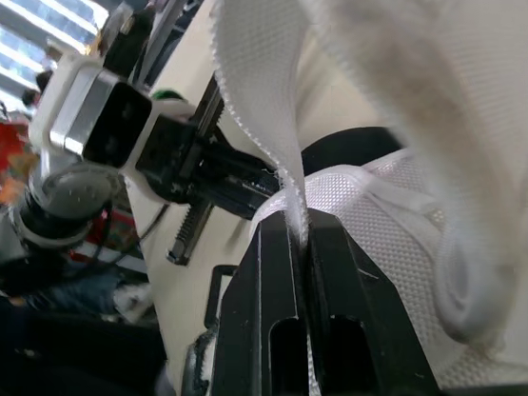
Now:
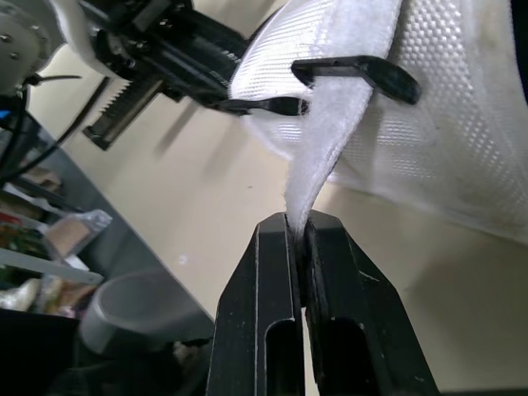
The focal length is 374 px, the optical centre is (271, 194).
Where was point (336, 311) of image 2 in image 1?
on the gripper
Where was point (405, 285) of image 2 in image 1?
out of view
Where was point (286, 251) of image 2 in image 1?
on the gripper
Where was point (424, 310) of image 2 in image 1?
out of view
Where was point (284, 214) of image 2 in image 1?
on the gripper
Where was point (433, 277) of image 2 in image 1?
out of view
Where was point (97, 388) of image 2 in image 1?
out of view
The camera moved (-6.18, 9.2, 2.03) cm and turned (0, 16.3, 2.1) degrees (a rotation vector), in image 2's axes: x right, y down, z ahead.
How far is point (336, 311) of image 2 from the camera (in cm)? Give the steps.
In image 1: it moves with the camera, so can't triangulate
Depth by eye ≈ 6.3 cm
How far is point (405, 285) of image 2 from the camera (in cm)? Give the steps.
In image 1: out of view, so can't triangulate
Depth by eye ≈ 11.4 cm
